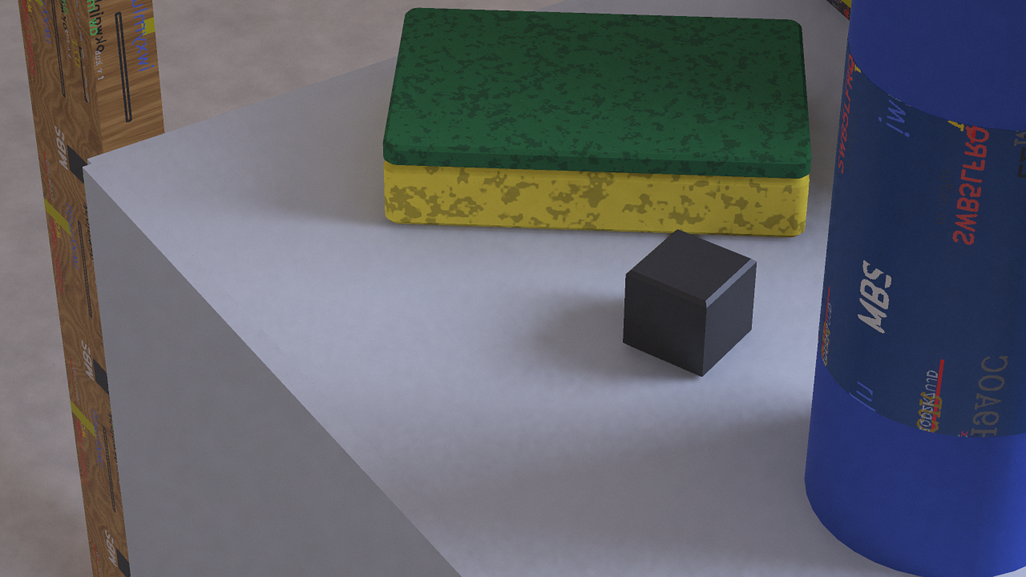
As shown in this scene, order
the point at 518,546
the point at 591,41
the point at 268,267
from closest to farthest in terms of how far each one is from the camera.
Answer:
the point at 518,546
the point at 268,267
the point at 591,41

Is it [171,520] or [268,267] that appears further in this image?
[171,520]

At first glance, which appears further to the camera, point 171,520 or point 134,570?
point 134,570

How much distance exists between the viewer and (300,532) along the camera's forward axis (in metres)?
0.612

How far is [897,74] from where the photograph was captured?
1.554 ft

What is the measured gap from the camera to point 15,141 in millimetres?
2905

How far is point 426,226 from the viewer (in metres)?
0.641

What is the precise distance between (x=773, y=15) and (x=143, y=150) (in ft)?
0.621

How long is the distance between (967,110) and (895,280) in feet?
0.146

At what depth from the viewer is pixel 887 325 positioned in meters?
0.505

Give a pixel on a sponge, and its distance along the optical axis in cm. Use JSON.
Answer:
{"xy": [599, 123], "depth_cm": 63.5}

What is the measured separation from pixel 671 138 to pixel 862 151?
0.463 ft

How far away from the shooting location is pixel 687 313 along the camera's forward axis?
58.3 centimetres

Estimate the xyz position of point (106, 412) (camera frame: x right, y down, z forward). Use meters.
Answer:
(-0.342, 0.104, 2.101)

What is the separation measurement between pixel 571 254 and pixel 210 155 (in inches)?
4.15

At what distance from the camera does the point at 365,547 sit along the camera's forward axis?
0.579 m

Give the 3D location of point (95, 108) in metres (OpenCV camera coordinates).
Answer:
(-0.313, -0.135, 1.875)

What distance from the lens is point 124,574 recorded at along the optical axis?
221.5 centimetres
